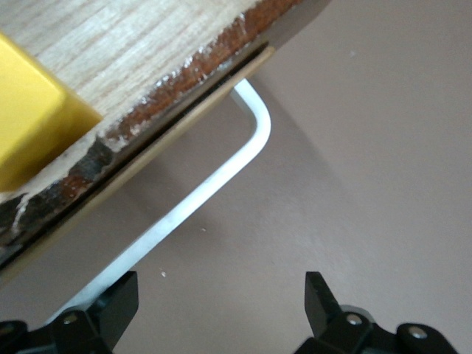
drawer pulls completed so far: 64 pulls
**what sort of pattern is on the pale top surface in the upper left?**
streaky wood grain

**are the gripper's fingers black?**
yes, they're black

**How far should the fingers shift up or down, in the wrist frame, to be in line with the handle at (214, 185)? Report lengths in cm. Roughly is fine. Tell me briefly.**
6cm up relative to the gripper axis.

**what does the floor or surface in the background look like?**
it's a plain, smooth greyish-brown surface with a few tiny specks on it.

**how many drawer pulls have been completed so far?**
64 pulls have been completed so far.

